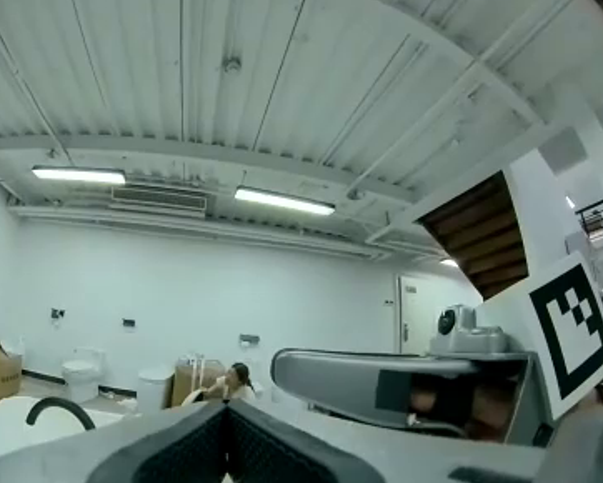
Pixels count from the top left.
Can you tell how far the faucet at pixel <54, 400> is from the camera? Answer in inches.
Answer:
12.1 in
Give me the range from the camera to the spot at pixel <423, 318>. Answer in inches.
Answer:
198.6 in
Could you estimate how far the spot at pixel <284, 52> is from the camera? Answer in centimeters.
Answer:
171.4 cm
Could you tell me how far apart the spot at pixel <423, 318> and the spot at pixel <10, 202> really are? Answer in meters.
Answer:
7.822 m
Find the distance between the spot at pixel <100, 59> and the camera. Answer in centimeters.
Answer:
137.1 cm
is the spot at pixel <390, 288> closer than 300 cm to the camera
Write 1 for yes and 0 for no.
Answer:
0
